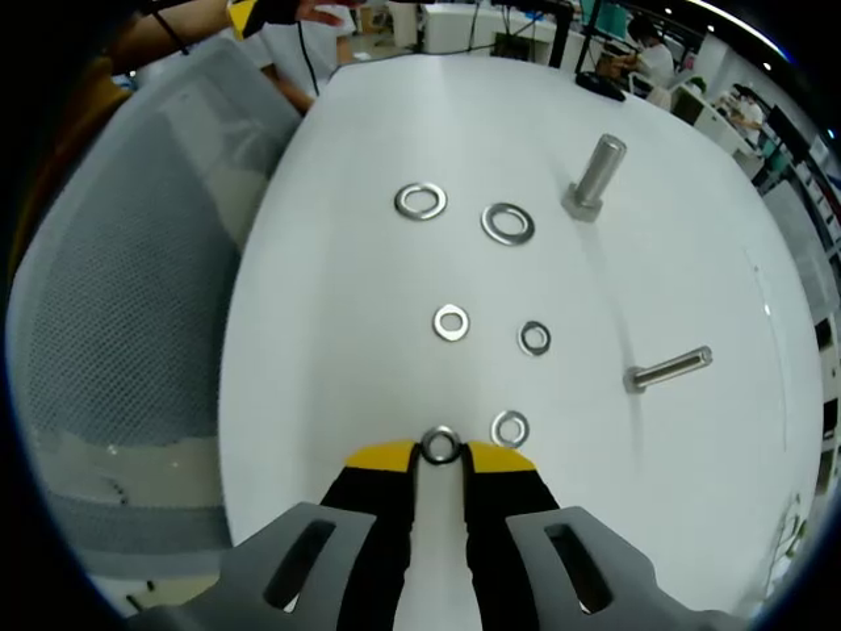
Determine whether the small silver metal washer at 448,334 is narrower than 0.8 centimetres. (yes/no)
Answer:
no
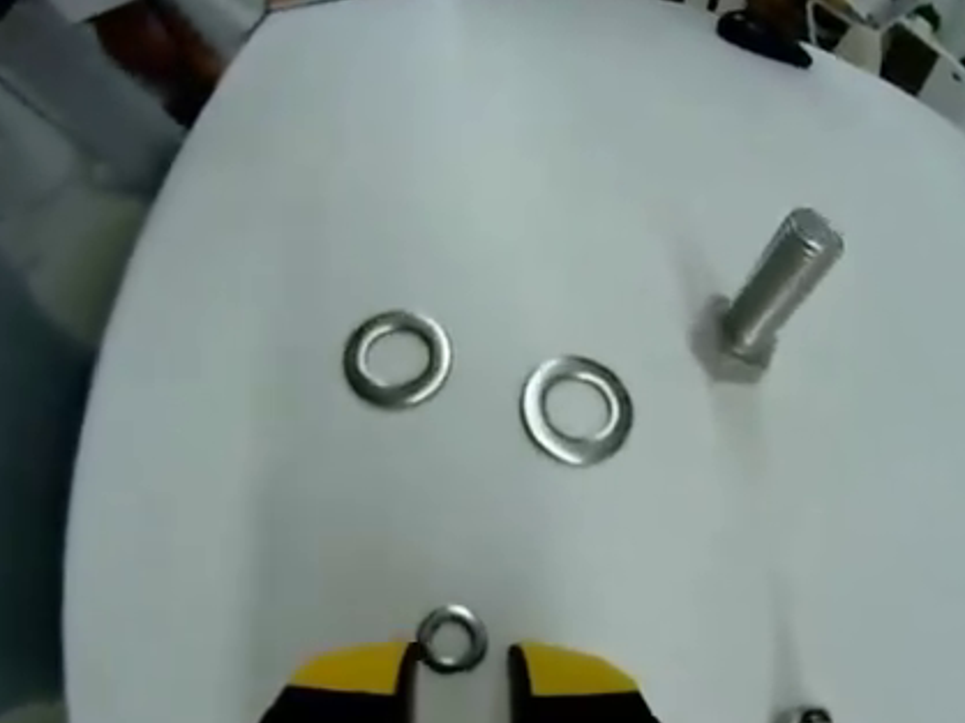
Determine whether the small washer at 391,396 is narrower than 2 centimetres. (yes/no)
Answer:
no
